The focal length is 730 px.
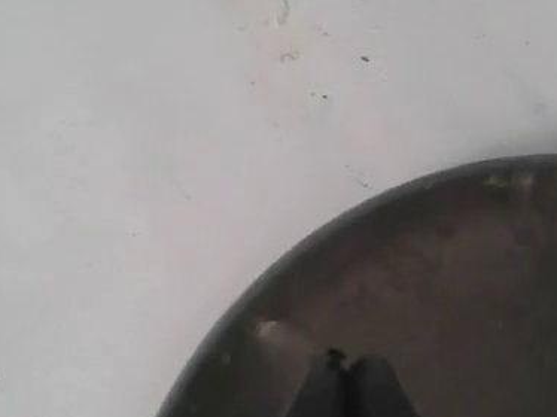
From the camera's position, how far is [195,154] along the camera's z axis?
253 mm

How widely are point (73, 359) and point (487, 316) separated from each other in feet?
0.423

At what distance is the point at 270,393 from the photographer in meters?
0.217

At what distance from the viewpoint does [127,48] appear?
0.269 metres

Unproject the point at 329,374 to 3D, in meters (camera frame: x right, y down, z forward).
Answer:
(0.008, 0.024, 0.107)

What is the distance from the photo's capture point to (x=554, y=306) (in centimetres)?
22.4

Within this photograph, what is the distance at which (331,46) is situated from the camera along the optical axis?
0.867 ft

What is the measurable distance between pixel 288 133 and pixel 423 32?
0.208 ft

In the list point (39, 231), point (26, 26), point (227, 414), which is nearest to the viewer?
point (227, 414)

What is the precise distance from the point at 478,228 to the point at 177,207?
99mm

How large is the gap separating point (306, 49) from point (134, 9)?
6.5cm

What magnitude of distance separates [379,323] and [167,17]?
5.35 inches

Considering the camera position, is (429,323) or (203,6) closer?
(429,323)

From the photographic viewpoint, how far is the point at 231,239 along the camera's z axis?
0.242 metres

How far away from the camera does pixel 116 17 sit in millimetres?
274

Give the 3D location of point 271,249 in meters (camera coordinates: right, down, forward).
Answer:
(-0.002, 0.013, 0.239)

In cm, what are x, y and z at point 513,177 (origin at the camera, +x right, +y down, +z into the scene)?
(7.5, -1.0, 23.1)

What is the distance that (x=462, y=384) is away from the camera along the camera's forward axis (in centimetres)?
22.0

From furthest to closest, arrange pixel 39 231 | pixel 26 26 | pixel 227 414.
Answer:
pixel 26 26
pixel 39 231
pixel 227 414

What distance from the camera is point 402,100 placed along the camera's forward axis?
0.255m

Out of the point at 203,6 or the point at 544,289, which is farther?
the point at 203,6

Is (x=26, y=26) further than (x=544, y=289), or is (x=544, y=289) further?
(x=26, y=26)

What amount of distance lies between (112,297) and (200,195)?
43mm
